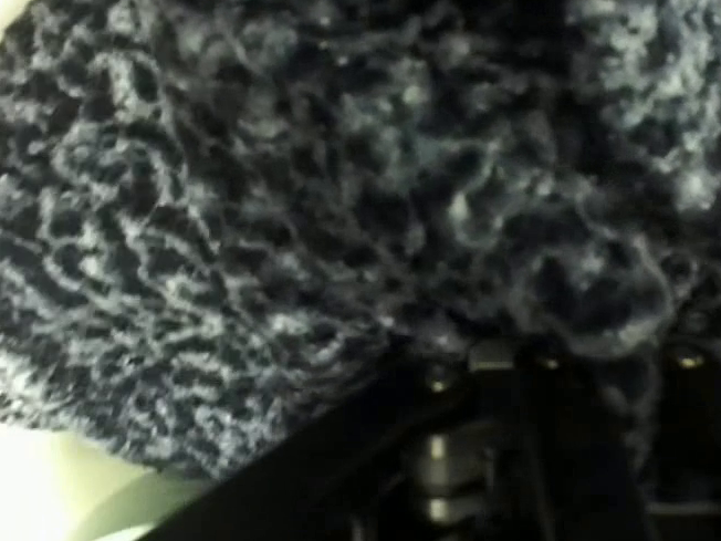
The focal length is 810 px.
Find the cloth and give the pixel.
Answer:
(82,243)

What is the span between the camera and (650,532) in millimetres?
82

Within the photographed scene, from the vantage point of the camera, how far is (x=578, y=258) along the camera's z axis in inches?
4.27

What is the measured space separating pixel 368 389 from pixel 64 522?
326 mm

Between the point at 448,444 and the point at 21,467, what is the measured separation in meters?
0.320

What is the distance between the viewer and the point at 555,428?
101mm

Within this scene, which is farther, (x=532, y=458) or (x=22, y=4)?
(x=22, y=4)

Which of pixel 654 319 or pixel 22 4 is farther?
pixel 22 4

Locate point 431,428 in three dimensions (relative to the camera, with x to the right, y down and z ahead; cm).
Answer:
(1.0, 2.2, 11.3)

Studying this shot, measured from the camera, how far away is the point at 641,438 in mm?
114

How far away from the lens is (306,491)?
0.099 meters

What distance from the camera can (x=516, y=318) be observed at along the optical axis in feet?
0.380

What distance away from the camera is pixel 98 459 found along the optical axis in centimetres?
38.0

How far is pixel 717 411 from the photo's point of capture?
4.07 inches

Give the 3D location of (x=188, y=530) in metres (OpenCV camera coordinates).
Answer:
(-0.019, 0.029, 0.094)

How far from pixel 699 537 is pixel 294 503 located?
0.046m
